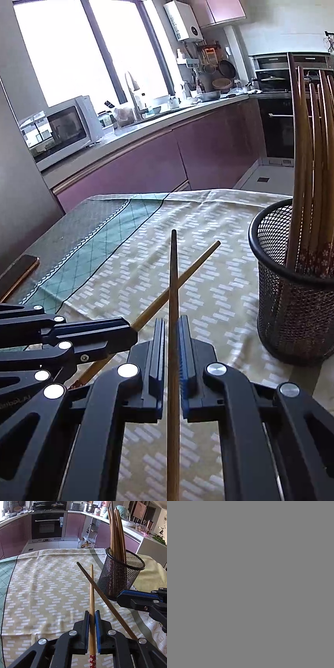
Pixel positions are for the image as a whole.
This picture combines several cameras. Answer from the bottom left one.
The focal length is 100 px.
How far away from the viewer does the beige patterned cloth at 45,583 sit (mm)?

229

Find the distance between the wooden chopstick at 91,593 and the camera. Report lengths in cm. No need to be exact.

15

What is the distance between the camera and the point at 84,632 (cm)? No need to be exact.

8

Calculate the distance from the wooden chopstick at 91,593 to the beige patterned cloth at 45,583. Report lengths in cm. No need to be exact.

13

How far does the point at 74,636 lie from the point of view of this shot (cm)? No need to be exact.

8

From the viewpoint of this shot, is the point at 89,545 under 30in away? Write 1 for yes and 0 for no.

0

